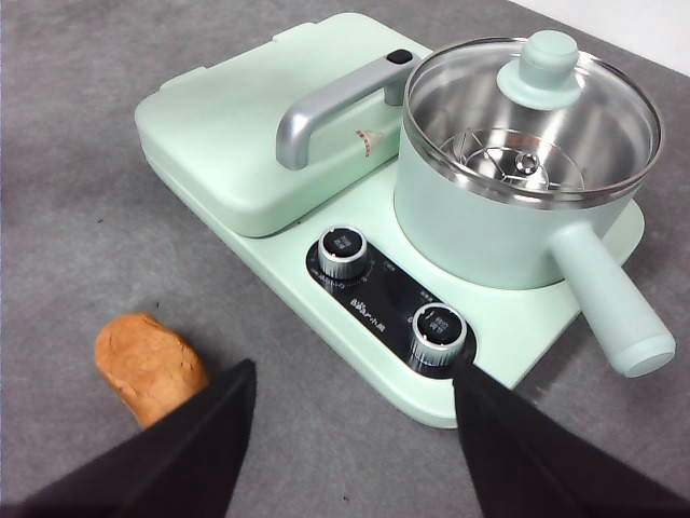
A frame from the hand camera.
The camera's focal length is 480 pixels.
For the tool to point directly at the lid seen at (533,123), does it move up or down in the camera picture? up
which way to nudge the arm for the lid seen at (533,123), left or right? right
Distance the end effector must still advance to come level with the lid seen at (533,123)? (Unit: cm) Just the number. 24.1
